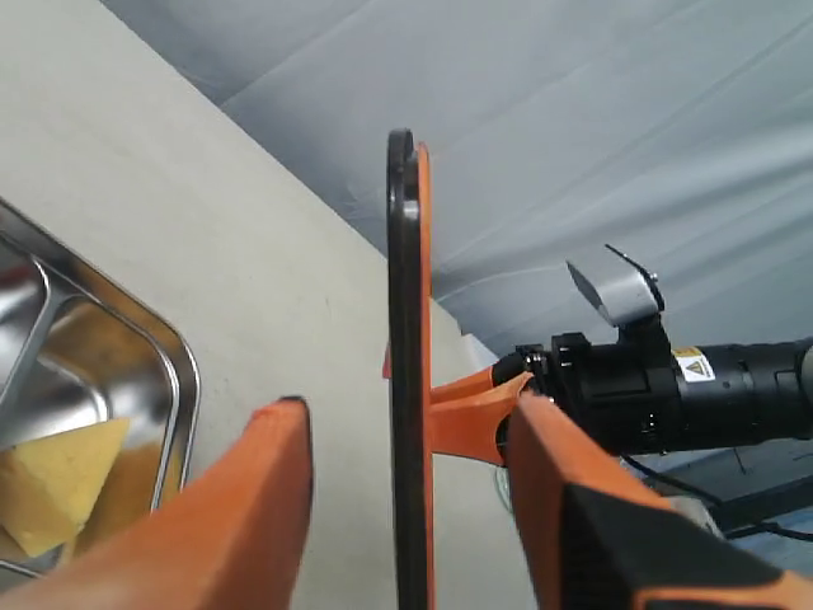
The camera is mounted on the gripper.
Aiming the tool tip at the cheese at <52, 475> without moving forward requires 16.3 cm left and 11.6 cm down.
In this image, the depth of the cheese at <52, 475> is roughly 29.1 cm.
